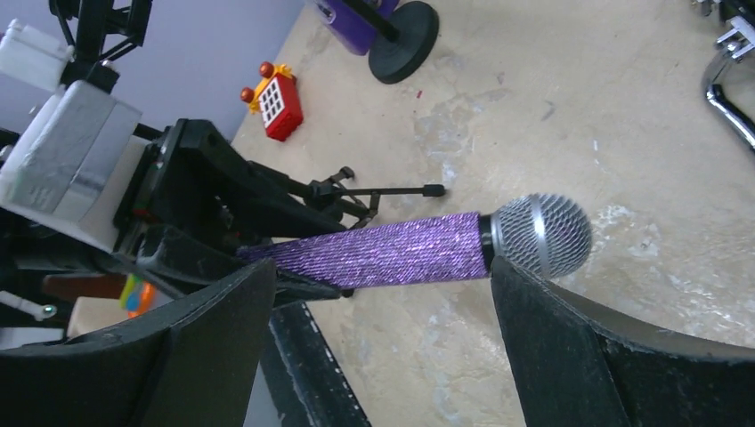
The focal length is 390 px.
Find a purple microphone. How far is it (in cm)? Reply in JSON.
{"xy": [442, 248], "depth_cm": 22.2}
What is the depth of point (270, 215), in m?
0.25
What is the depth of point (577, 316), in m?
0.09
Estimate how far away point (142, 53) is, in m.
0.73
